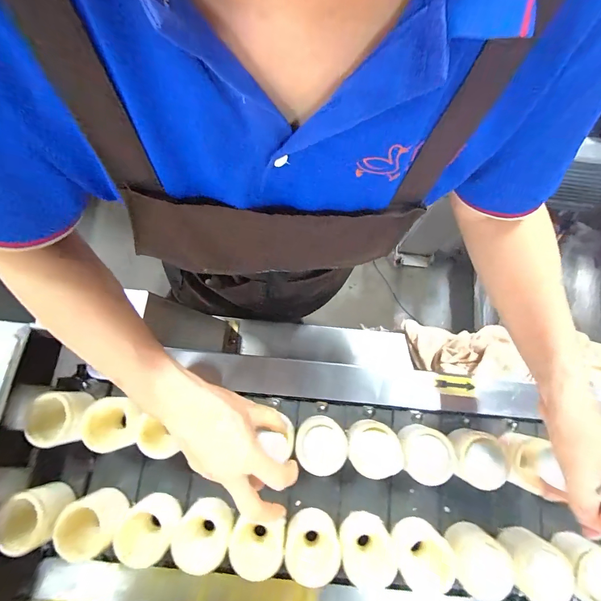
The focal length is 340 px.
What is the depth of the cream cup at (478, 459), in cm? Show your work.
Edges: (479, 431), (479, 489)
Actual size ≈ 7.2 cm
Size in the image = 489 - 431 = 58 px
Depth = focal length · actual size / size in the image = 340 · 7.2 / 58 = 42.2 cm
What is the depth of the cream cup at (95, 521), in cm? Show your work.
Edges: (106, 488), (68, 562)
Actual size ≈ 9.3 cm
Size in the image = √((106 - 68)² + (562 - 488)²) = 83 px
Depth = focal length · actual size / size in the image = 340 · 9.3 / 83 = 38.1 cm
